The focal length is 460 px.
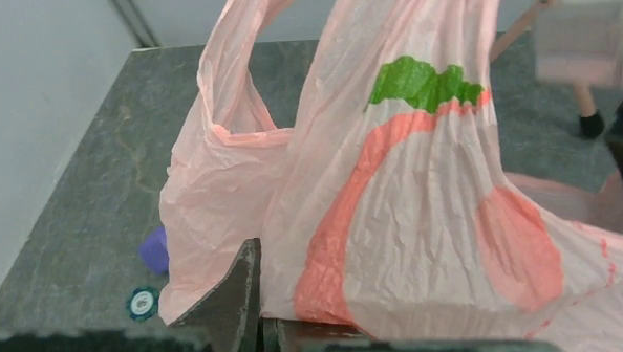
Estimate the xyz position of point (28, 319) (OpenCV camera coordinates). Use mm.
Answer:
(-336, 170, 502)

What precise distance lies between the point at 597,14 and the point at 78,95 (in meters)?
0.673

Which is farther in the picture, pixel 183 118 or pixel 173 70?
pixel 173 70

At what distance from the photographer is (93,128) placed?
0.667m

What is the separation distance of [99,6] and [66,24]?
76 mm

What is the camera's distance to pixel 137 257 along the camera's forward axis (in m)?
0.519

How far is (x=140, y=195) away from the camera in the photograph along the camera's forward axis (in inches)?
22.50

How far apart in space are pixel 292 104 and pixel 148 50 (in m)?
0.304

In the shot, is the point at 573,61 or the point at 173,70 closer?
the point at 573,61

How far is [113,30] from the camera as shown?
28.31 inches

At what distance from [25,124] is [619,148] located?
63.3 centimetres

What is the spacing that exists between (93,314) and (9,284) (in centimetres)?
14.5

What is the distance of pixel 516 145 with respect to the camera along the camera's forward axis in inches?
19.82

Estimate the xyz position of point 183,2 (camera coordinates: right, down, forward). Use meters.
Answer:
(-0.204, -0.275, 0.713)

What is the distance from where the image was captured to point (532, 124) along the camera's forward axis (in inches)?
20.21

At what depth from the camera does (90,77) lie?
67.7 centimetres

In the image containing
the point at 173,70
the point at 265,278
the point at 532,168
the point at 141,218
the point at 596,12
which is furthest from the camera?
the point at 173,70

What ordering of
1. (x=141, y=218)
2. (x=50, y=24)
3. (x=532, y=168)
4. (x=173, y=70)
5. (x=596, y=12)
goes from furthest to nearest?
(x=173, y=70)
(x=50, y=24)
(x=141, y=218)
(x=532, y=168)
(x=596, y=12)

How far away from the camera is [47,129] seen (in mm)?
604

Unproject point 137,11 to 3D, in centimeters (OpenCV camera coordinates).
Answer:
(-28.7, -27.3, 73.6)

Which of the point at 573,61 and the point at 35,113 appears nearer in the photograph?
the point at 573,61

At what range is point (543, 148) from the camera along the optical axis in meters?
0.494

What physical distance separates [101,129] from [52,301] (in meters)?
0.267
